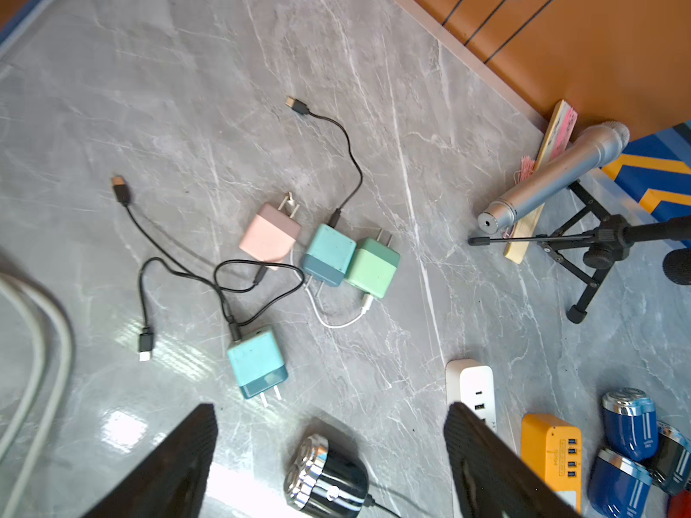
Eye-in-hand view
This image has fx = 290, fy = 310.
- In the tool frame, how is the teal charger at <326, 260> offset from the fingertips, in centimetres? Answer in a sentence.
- The gripper should go 0.6 cm to the left, 3.8 cm down and 17.6 cm forward.
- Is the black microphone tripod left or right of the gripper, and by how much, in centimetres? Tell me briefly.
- From here, 26.4 cm to the right.
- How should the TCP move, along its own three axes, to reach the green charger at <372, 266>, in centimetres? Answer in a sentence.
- It's 3.8 cm to the right, 4.9 cm down and 18.3 cm forward.
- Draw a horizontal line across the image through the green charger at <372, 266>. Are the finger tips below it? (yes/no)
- Yes.
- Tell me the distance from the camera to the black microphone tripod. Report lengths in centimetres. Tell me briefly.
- The black microphone tripod sits about 27.2 cm away.
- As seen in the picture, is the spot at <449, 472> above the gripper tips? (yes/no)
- No.
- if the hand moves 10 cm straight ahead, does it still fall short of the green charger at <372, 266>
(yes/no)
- yes
